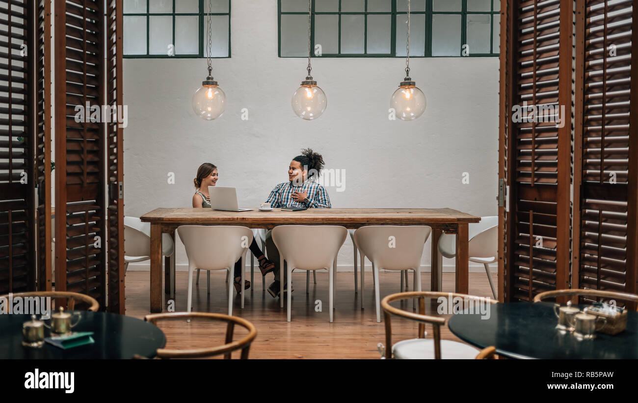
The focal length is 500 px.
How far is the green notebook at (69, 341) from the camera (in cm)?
162.6
